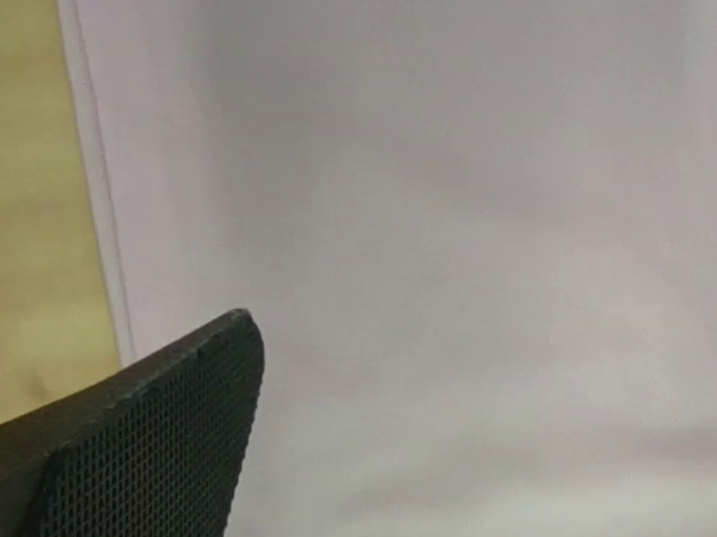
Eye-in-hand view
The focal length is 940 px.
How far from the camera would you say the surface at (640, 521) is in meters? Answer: 0.349 meters
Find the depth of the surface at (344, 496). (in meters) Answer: 0.328 meters
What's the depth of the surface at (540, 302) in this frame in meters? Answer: 0.316 meters
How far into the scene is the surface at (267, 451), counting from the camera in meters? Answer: 0.319 meters
